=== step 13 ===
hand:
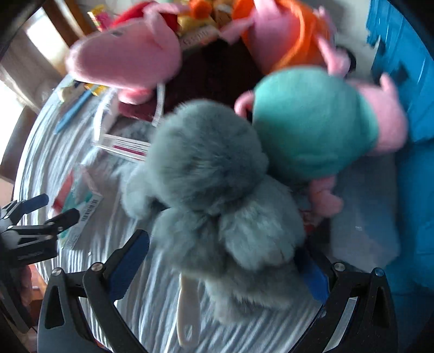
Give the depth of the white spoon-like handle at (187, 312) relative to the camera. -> 127 millimeters.
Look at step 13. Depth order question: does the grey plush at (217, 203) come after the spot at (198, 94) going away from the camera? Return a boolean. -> False
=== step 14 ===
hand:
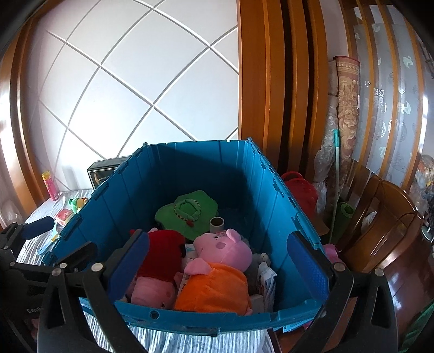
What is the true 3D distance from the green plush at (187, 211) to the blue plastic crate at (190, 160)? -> 199 millimeters.
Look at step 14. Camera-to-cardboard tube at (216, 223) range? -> 525 millimeters.
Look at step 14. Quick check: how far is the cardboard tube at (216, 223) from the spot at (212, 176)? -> 203 millimeters.
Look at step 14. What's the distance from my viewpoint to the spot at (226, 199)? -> 698 millimeters.
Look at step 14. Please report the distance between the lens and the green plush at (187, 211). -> 551 millimeters.
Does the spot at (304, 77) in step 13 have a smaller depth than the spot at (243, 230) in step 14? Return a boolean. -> True
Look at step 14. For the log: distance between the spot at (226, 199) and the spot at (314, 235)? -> 519 millimeters.
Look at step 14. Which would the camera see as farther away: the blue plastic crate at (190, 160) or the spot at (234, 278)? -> The blue plastic crate at (190, 160).
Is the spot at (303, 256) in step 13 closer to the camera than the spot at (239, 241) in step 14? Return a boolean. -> True
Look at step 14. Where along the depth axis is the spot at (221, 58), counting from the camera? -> 673 millimeters.
